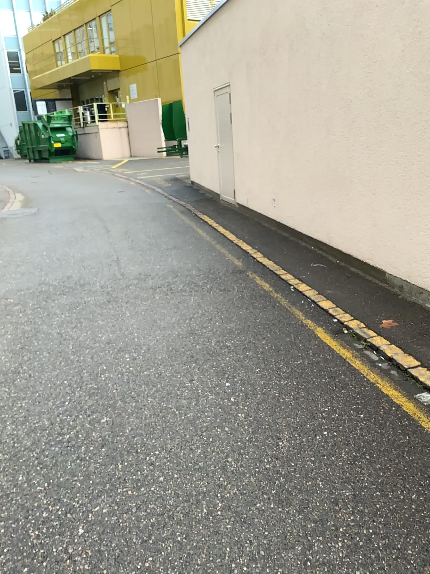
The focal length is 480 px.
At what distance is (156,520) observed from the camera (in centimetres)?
201

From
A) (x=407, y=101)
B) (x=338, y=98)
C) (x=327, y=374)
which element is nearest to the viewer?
(x=327, y=374)

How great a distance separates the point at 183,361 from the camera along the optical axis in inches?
133

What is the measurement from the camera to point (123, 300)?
454 cm

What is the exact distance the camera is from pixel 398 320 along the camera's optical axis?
3789 mm

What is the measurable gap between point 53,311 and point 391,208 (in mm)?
3164

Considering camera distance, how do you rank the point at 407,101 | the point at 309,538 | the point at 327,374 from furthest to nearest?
the point at 407,101 > the point at 327,374 > the point at 309,538

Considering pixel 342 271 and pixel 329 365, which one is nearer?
pixel 329 365

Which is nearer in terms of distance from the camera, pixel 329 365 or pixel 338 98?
pixel 329 365

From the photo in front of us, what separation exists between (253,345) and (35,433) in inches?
64.4

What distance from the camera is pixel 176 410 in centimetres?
280

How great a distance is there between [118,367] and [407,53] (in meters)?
3.27

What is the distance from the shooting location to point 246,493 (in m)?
2.15

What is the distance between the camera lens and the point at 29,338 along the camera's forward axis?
380 centimetres

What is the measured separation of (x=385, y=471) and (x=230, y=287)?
2.73m

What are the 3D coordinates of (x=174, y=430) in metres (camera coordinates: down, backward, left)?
(0.81, -2.61, 0.21)

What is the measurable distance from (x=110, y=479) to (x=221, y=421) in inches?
27.6

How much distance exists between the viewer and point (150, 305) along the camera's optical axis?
4406 mm

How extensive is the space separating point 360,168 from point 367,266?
0.99 m

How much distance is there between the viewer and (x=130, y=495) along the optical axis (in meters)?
2.15

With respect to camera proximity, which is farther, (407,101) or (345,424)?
(407,101)

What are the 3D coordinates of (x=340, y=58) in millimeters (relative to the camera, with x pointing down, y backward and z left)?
(-2216, -4781, -1261)

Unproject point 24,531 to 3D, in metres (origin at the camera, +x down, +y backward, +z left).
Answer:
(1.04, -2.00, 0.79)
